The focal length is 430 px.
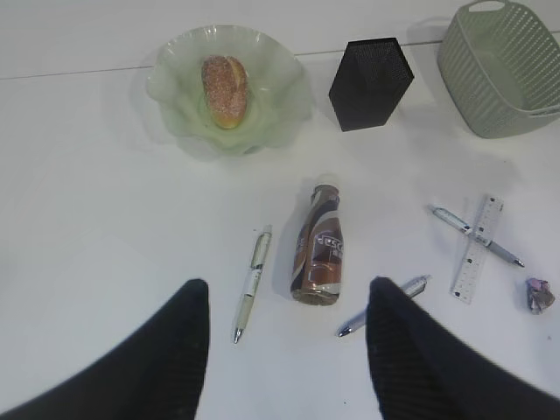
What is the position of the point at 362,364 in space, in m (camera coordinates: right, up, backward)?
(0.096, -0.196, -0.503)

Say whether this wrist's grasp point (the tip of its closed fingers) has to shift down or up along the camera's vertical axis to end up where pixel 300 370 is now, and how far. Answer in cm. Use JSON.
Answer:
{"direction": "down", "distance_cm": 16.6}

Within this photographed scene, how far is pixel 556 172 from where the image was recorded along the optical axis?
0.667 meters

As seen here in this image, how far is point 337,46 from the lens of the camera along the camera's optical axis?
0.715 meters

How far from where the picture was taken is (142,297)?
0.497 meters

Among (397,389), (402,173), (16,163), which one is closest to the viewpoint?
(397,389)

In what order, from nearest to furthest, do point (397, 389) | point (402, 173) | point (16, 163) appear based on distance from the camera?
point (397, 389) → point (16, 163) → point (402, 173)

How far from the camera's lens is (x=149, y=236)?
529 millimetres

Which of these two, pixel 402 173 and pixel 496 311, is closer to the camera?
pixel 496 311

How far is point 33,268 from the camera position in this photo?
0.495 meters

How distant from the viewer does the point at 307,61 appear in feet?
2.270

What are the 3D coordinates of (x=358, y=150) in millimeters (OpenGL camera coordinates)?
(114, 65, -632)

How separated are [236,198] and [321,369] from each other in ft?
0.768

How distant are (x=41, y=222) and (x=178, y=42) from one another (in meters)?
0.297

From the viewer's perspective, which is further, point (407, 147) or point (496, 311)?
point (407, 147)

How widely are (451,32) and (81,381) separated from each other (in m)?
0.724

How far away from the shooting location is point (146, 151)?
0.579m

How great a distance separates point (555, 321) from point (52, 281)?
62.2 centimetres

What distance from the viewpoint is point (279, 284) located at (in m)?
0.528

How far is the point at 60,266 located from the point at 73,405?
0.491 metres

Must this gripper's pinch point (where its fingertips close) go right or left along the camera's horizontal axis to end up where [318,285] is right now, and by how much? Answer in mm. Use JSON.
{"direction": "right", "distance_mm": 40}

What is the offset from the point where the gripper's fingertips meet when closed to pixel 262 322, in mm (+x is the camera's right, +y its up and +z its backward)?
(-23, -117, -385)

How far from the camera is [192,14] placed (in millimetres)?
696

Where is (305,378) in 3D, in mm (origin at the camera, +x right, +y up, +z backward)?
(29, -206, -487)

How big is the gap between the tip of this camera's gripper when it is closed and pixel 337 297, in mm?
380

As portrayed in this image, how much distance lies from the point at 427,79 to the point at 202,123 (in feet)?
1.243

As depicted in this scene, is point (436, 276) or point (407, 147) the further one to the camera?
point (407, 147)
